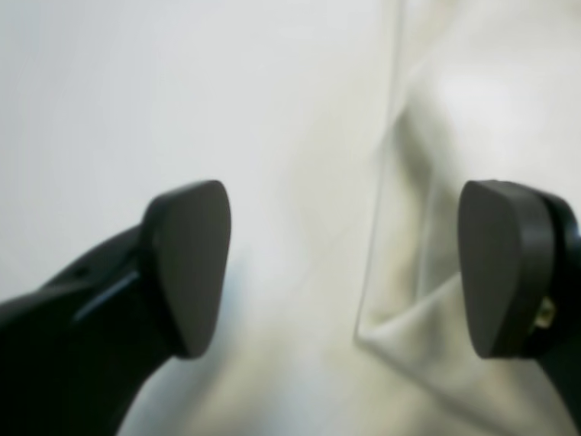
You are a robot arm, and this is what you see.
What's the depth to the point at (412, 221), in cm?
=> Close to 16.3 centimetres.
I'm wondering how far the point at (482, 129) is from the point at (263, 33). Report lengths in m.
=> Best guess: 0.098 metres.
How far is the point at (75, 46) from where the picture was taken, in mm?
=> Looks like 207 millimetres.
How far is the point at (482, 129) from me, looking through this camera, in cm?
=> 15.1 centimetres, roughly.
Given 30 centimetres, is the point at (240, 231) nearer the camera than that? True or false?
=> True
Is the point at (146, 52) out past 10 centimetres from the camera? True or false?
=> True
